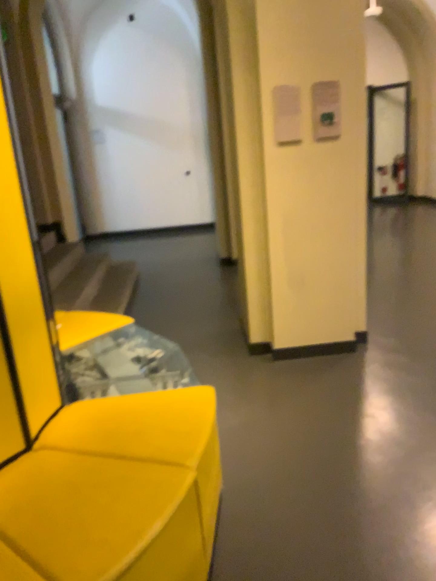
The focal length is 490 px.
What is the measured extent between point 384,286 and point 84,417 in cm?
338

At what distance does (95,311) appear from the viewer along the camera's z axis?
13.1ft

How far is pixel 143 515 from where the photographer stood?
126 centimetres

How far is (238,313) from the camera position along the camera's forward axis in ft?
13.6

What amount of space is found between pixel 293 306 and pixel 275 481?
1326 mm

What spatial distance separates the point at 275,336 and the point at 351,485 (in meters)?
1.38

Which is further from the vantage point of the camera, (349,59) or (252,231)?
(252,231)

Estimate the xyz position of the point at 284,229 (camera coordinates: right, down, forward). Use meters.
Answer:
(0.42, -0.34, 3.06)

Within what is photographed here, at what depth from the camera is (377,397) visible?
269 cm

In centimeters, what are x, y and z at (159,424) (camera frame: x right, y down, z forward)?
(-20, 48, 169)

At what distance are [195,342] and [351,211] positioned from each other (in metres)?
1.46

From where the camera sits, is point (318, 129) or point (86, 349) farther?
point (318, 129)

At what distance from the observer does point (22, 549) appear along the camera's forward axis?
119 centimetres

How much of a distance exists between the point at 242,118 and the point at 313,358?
160 centimetres

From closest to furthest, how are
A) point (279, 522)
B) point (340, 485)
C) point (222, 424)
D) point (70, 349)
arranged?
1. point (279, 522)
2. point (340, 485)
3. point (70, 349)
4. point (222, 424)

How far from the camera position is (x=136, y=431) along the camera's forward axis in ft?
5.43

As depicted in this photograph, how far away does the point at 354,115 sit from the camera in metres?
2.87

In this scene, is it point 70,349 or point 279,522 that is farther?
point 70,349

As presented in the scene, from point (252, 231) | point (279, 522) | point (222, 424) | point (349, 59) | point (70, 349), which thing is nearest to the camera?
point (279, 522)

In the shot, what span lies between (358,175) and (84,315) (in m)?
1.84

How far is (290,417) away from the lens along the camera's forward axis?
256cm

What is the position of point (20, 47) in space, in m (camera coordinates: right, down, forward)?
(-0.71, -0.86, 1.78)

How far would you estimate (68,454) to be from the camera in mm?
1554
